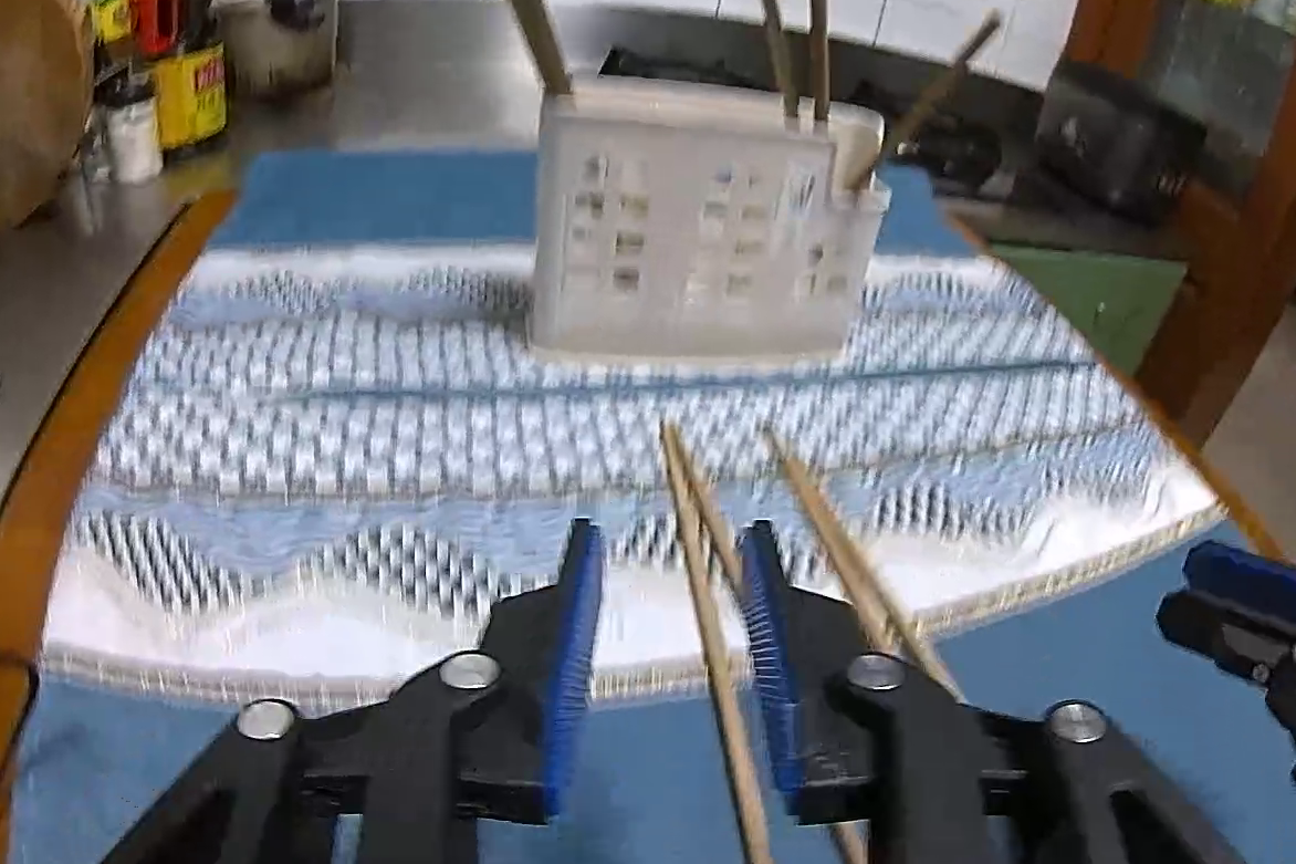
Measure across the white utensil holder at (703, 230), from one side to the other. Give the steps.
Physical size ≈ 15.3 cm
Opposite edges: (704, 358), (718, 88)
Size in the image = √((718 - 704)² + (358 - 88)²) = 270 px
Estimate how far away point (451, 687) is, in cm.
7.4
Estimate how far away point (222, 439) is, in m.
0.280
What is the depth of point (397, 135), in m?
0.697
